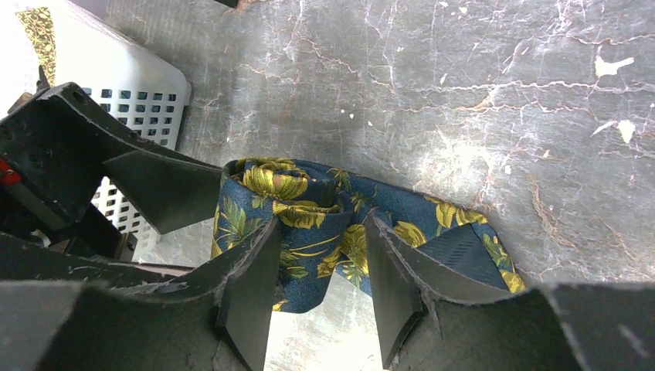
point column 610, row 80 distance from lens: 12.7 cm
point column 195, row 311/point column 215, row 159 farther from lens: Point column 215, row 159
est. distance point column 173, row 109 to point column 610, row 80: 29.2 cm
